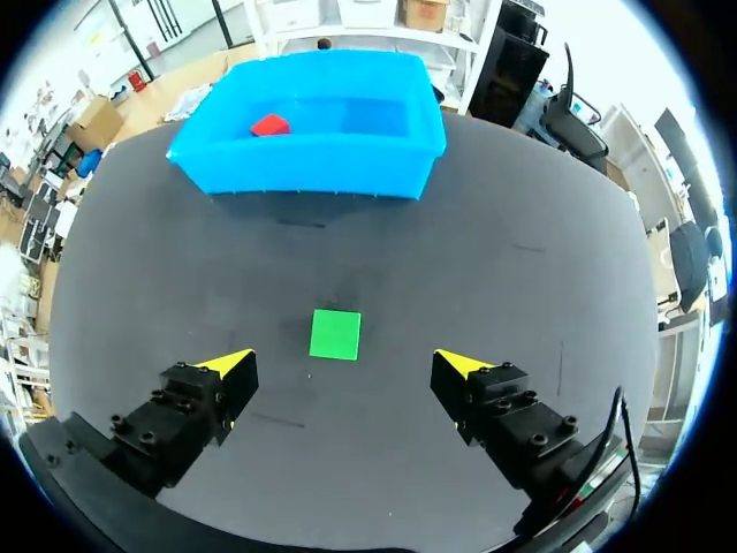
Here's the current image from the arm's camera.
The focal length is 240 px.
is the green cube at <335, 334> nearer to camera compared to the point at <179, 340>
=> Yep
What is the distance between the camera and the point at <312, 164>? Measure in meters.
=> The depth is 0.17 m.
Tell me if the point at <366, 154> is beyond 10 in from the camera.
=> Nope
